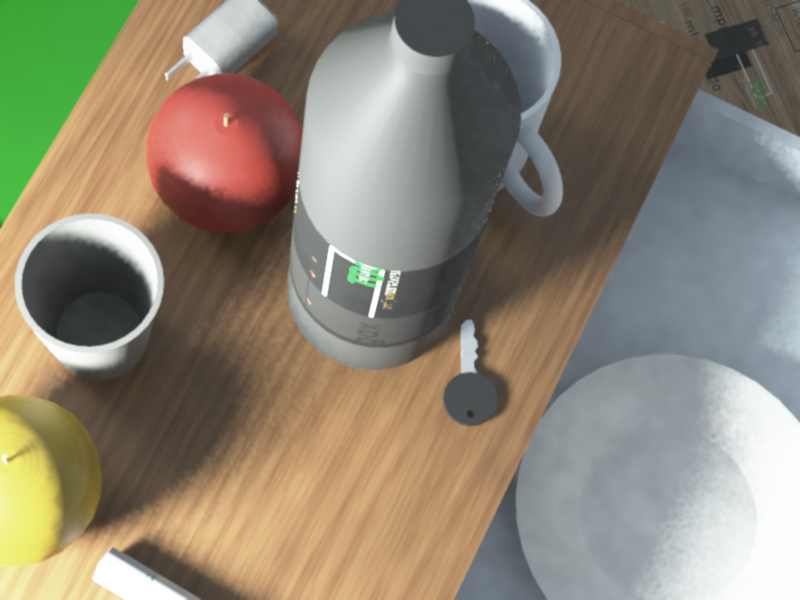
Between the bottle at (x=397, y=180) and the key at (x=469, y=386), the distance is 24.8cm.
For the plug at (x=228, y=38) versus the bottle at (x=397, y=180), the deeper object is the plug.
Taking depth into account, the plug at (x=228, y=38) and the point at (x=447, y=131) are 29.9cm apart.
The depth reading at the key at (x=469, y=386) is 98.7cm.
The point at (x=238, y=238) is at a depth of 100.5cm.
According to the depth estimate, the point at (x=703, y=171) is 112.7cm from the camera.
